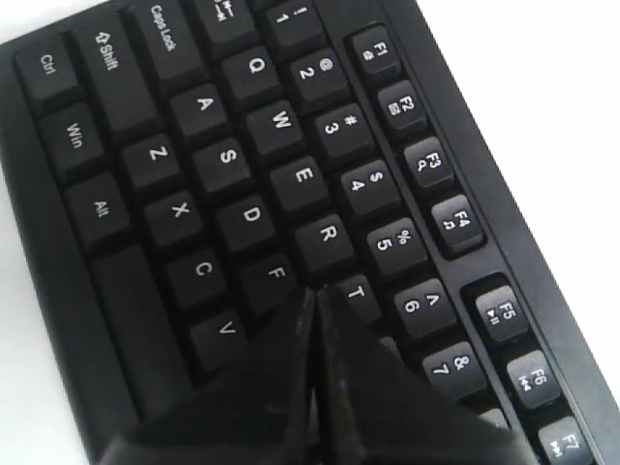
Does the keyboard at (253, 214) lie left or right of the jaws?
left
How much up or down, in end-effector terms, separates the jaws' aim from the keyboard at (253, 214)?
up 0.024 metres
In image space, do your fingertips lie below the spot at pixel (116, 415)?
no
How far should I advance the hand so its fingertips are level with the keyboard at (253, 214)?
about 0.032 metres
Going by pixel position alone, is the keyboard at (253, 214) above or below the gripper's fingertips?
above
